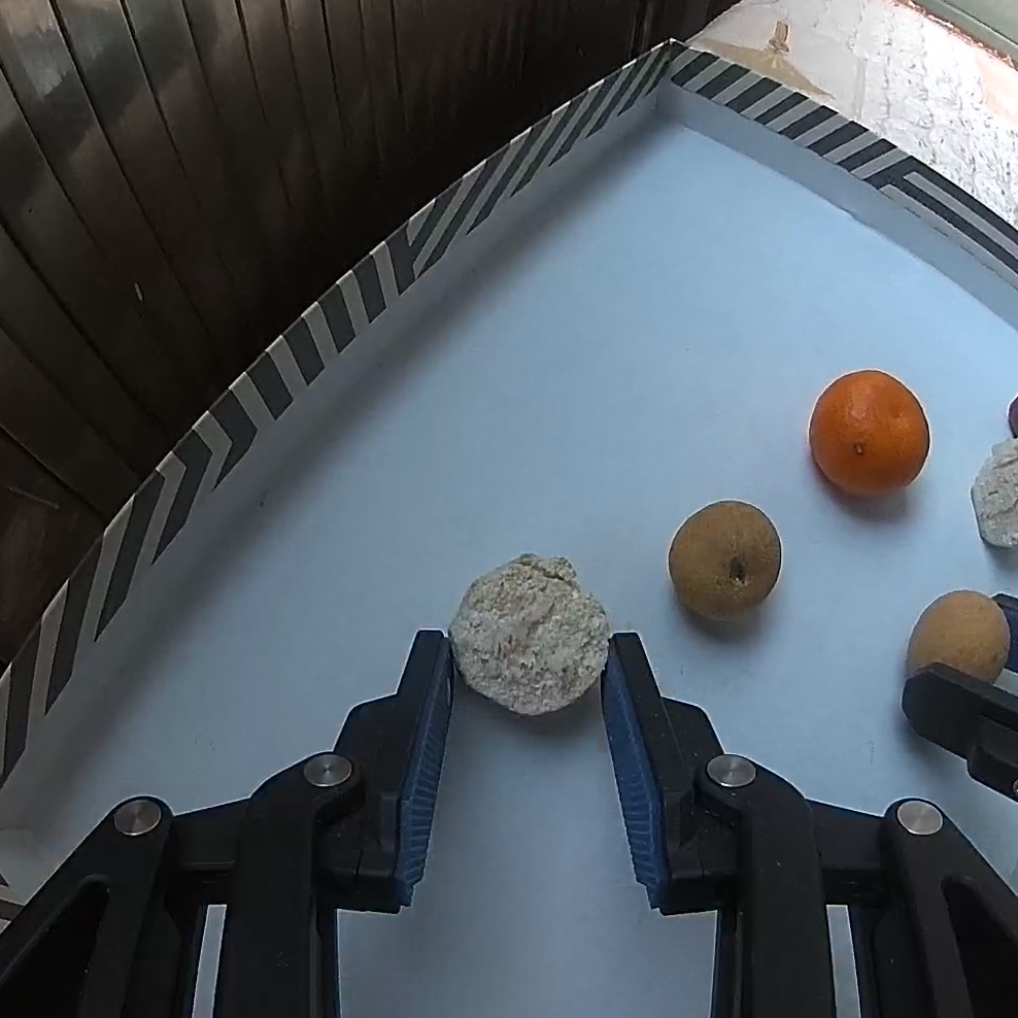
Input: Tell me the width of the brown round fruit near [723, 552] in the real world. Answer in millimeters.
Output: Close to 24 millimeters.
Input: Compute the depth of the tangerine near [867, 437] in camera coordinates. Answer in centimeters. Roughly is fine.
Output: 13 centimeters, roughly.
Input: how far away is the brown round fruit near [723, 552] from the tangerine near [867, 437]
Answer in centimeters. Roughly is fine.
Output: About 5 centimeters, straight-line.
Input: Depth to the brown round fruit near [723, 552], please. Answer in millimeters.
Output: Maybe 122 millimeters.
